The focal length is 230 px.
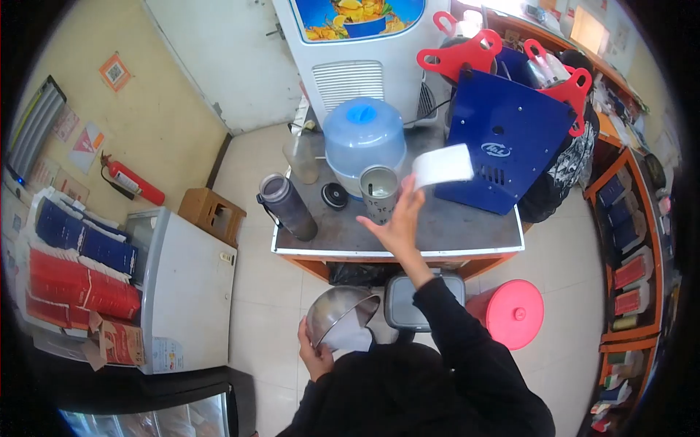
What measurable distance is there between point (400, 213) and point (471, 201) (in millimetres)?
321

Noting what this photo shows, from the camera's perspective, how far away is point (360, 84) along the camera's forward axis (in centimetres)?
60.0

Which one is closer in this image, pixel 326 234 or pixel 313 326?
pixel 313 326

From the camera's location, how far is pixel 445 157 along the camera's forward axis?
0.382m

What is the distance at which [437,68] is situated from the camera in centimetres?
31.9

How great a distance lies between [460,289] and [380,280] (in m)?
0.460

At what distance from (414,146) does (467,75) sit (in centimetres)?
47.8

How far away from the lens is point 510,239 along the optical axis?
0.548 metres

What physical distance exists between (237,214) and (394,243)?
5.101 feet

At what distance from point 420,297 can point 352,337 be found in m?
0.197

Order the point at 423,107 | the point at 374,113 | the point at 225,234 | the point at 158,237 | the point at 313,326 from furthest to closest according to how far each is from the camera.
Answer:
the point at 225,234 > the point at 158,237 > the point at 423,107 > the point at 374,113 > the point at 313,326

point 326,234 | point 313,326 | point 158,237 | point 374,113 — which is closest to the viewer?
point 313,326

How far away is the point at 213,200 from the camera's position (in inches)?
53.25

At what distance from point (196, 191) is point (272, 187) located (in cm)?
118.5

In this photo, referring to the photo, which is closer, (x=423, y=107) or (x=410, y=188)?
(x=410, y=188)

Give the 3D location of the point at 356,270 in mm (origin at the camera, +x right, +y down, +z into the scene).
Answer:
(63, 297, 1227)

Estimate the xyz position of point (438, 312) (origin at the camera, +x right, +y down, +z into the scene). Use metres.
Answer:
(0.177, 0.182, 0.373)

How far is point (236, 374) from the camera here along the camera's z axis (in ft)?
3.877

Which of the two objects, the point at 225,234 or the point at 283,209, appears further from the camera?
the point at 225,234

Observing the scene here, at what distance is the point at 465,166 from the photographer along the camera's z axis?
36.5 cm

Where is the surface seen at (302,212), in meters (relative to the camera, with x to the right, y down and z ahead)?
(-0.106, -0.011, 0.561)

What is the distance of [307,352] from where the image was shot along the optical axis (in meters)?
0.398

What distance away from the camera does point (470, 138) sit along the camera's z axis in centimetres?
40.1
